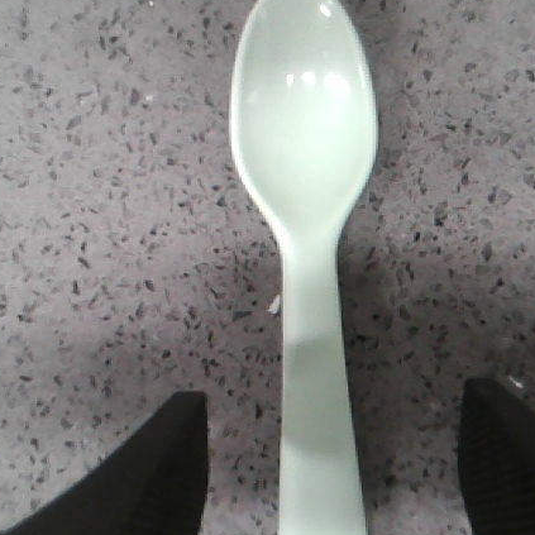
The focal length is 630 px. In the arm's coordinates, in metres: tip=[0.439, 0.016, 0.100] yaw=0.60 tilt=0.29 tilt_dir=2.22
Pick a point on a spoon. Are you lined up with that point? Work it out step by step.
Spoon: pixel (301, 96)
Spot straight below the gripper: (330, 387)
Gap right in the picture ≈ -0.008 m
Gap up in the picture ≈ 0.067 m
Picture right, in the arm's axes = (cos(yaw), sin(yaw)) = (cos(0.60), sin(0.60)) = (0.825, 0.565)
Picture up, in the arm's axes = (-sin(yaw), cos(yaw)) = (-0.565, 0.825)
Move = gap right × picture right + gap up × picture up = -0.008 × (0.825, 0.565) + 0.067 × (-0.565, 0.825) = (-0.044, 0.051) m
New position = tip + move = (0.439, 0.016) + (-0.044, 0.051) = (0.395, 0.067) m
Distance to move = √((-0.044)² + 0.051²) = 0.067 m
Lined up (within 0.02 m)? 0.067 ≥ 0.02, so no
